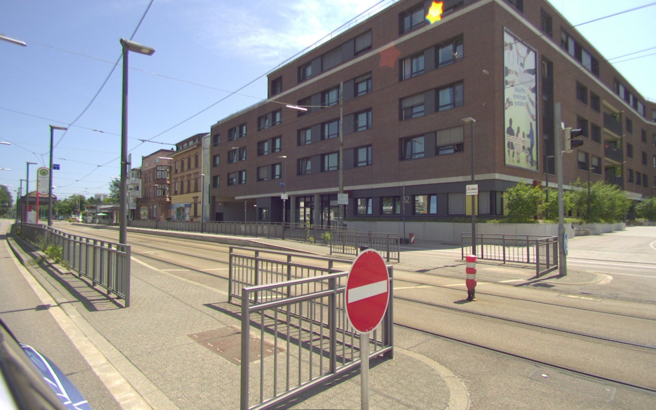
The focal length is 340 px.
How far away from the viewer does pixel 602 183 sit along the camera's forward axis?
27344mm

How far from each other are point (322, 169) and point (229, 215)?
24.2 metres

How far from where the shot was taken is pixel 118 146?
5959 mm

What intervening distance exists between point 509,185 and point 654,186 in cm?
4160

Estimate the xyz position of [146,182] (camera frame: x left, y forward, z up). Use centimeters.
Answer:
(3887, 7497, 445)

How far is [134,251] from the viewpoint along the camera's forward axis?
16.0 metres

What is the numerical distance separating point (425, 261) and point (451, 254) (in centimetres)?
369

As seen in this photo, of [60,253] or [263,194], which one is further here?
[263,194]

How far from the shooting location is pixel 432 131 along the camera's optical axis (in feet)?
76.5

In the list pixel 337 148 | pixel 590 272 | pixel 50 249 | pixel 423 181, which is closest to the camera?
pixel 590 272

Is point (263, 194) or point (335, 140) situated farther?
point (263, 194)

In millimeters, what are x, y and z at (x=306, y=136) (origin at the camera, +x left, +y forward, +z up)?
(1635, 34345, 6567)

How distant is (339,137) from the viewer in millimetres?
25382

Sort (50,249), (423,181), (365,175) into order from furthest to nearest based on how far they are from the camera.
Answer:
(365,175)
(423,181)
(50,249)

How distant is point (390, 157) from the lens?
25882 millimetres

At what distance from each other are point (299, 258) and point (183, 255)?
5.16m

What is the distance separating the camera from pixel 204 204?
169 ft

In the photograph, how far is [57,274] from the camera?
8429 millimetres

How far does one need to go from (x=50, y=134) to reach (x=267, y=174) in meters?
26.1

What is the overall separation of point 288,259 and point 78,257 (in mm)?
6577

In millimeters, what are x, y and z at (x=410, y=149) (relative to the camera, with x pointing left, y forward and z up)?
(-6419, 24870, 3822)

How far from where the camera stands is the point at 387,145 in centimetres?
2597

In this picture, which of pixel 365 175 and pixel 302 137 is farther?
pixel 302 137
